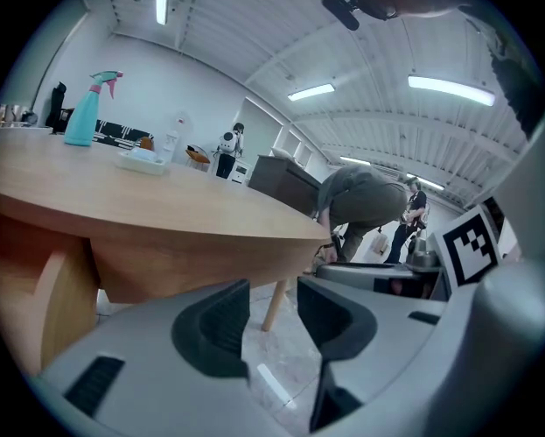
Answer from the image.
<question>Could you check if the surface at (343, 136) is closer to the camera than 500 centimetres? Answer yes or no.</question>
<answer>yes</answer>
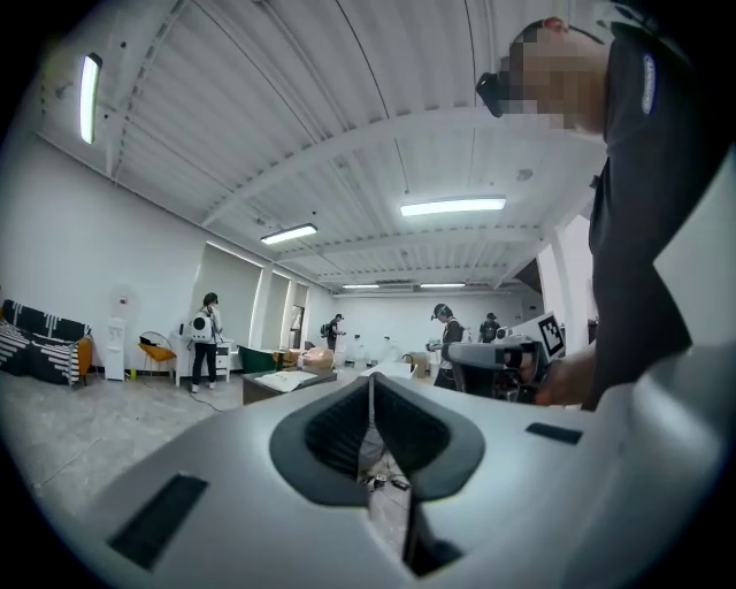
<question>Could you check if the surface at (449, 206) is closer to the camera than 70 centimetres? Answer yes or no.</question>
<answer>no</answer>
